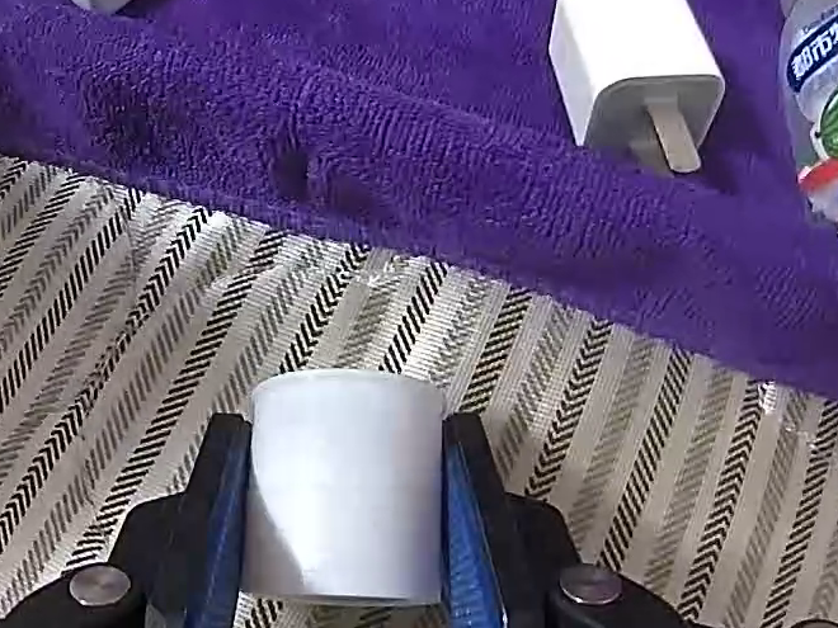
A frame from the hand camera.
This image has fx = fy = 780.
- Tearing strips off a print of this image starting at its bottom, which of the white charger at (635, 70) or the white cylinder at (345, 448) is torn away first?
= the white cylinder
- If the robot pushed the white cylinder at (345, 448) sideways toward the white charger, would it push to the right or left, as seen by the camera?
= right
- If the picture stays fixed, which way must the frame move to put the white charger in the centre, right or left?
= right
